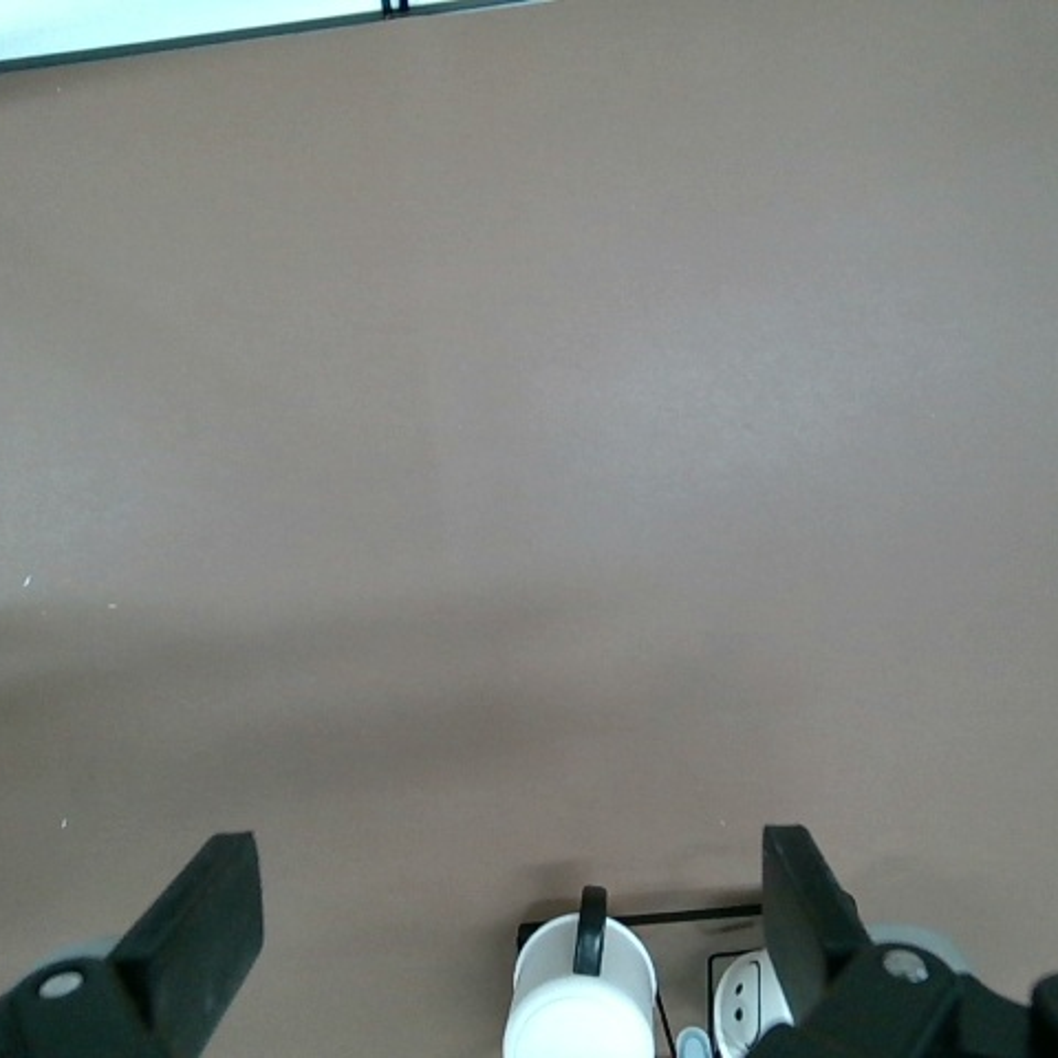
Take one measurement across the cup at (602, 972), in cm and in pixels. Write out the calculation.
True size: about 8.9 cm
Edges: (516, 972), (653, 972)
Apparent size = 653 - 516 = 137 px
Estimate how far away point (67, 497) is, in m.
0.628
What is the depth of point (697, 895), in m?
0.633
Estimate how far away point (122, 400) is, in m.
0.619
